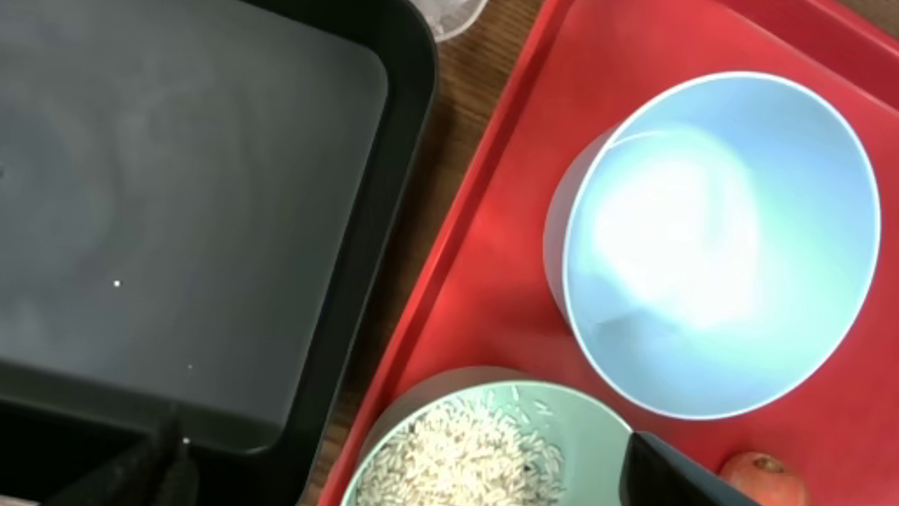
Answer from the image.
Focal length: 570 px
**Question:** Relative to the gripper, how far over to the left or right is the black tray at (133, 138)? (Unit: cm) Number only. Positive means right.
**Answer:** -9.8

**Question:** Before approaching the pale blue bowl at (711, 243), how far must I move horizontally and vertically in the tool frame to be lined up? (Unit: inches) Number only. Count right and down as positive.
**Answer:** (+5.1, +1.1)

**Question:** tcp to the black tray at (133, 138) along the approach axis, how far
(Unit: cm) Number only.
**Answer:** 13.1

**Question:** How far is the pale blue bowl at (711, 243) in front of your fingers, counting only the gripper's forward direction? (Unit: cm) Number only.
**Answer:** 15.0

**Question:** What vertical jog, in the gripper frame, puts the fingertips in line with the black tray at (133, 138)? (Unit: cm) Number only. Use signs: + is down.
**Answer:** -2.3

